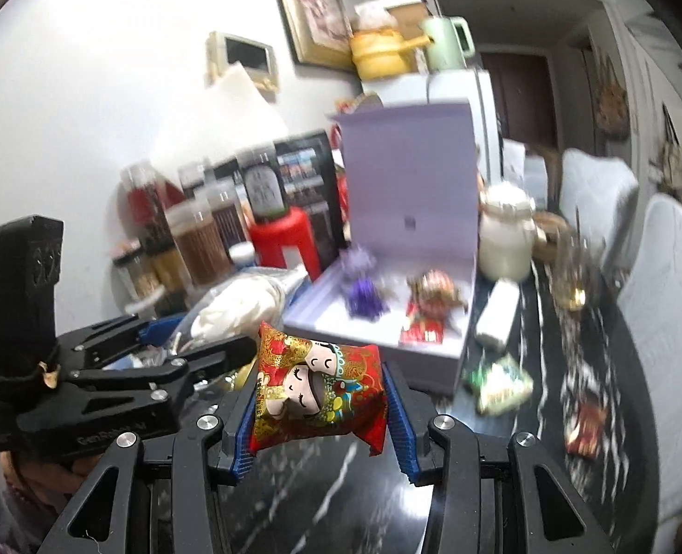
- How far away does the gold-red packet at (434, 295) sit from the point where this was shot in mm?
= 348
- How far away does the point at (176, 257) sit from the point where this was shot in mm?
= 397
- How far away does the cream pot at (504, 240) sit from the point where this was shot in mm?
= 378
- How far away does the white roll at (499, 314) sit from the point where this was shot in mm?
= 338
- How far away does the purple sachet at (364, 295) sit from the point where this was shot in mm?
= 402
